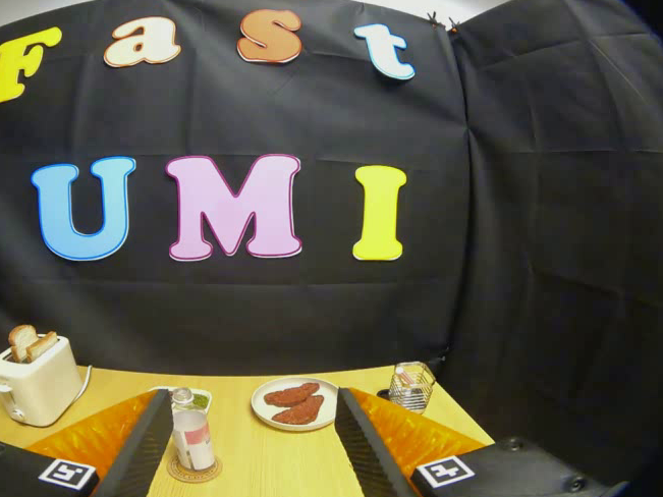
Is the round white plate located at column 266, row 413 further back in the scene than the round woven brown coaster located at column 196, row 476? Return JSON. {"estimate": true}
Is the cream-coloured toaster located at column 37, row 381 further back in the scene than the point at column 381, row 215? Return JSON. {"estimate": false}
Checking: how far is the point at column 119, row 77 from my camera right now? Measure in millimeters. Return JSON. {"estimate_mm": 689}
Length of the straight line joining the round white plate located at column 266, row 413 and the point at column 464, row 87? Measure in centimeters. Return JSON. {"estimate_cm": 127.9}
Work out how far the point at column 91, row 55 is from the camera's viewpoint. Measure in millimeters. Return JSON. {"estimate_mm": 644}
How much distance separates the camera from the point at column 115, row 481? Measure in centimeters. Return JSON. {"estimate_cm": 5.4}
